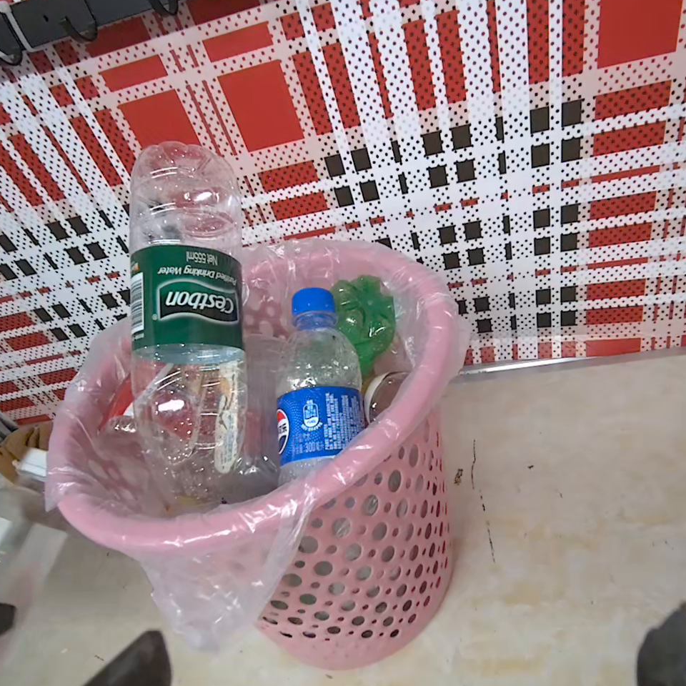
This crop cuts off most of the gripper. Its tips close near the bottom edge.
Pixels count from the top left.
Is the green label at pixel x=184, y=281 right of the gripper or left of it?
=> Left.
how far till the fingertips are even with the round pink perforated plastic bin at pixel x=356, y=597
No need to be exact.
=> 17 cm.
The round pink perforated plastic bin at pixel x=356, y=597 — left of the gripper or not?
=> Yes.
How far forward along the tool axis does the green label at pixel x=184, y=281 sit relative to the gripper's fingertips? No need to be exact.
=> 22 cm.
